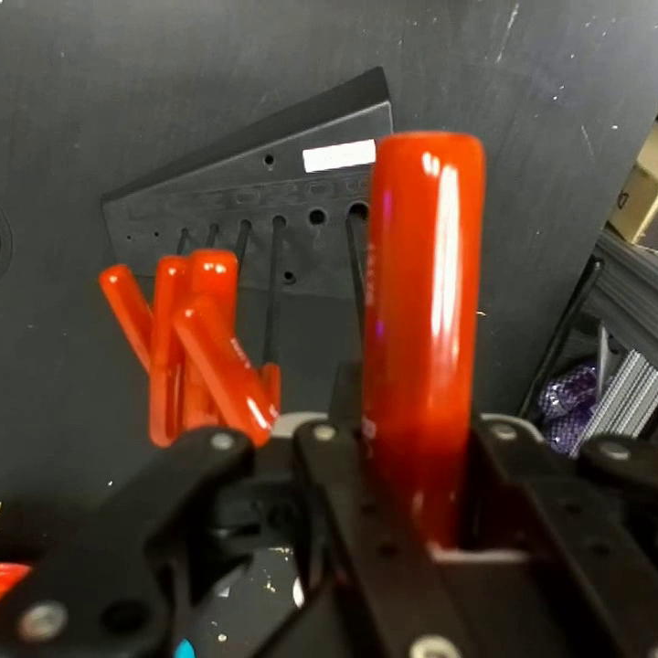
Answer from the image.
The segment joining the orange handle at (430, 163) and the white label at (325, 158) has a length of 28 cm.
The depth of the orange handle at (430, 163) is 12 cm.
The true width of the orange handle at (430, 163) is 2 cm.
